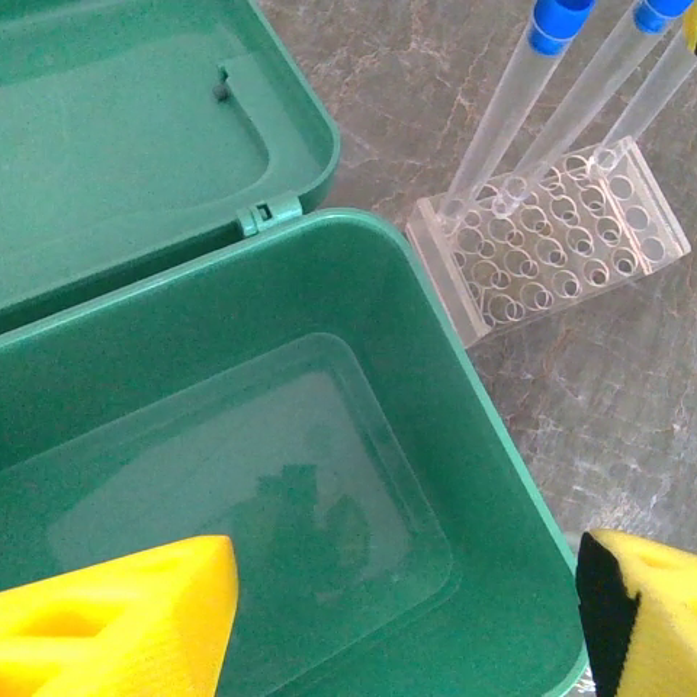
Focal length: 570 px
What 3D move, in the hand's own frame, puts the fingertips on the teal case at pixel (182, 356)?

left 3.5 inches, down 1.2 inches, forward 5.3 inches

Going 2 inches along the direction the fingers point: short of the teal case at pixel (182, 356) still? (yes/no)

yes

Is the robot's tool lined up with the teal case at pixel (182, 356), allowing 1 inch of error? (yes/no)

no

